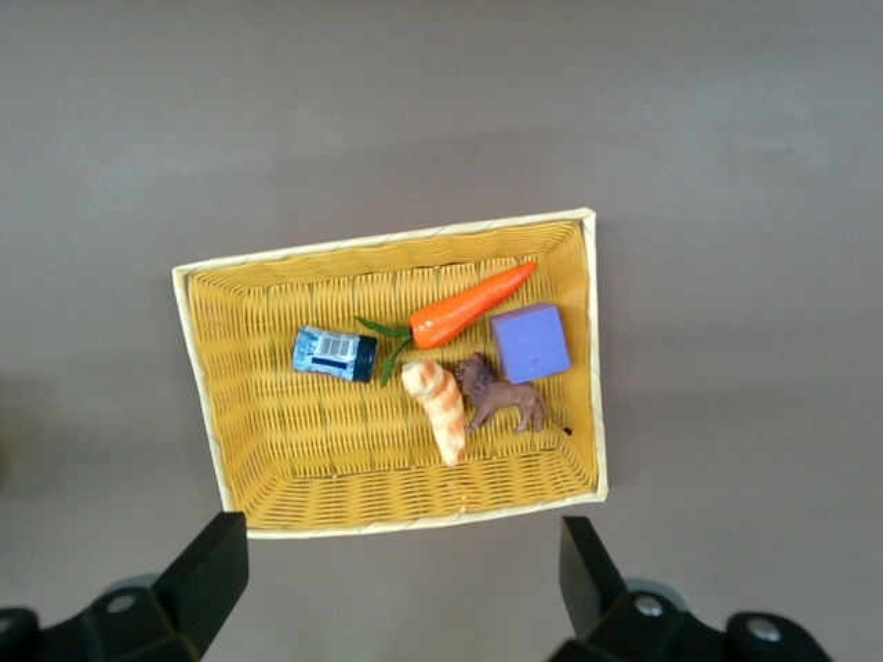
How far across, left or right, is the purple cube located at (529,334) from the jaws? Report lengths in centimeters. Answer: 9.3 cm right
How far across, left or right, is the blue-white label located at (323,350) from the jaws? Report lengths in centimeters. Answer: 10.3 cm left
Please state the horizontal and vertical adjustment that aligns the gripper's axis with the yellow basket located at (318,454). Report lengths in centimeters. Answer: 12.3 cm left, then 12.0 cm down
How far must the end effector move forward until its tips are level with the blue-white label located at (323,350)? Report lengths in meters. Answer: about 0.357 m
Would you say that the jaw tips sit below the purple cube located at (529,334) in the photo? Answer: yes
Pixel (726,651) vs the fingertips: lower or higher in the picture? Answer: lower
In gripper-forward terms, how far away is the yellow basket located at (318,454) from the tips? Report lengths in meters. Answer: about 0.406 m
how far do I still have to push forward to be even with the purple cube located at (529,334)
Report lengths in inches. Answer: about 13.4 in
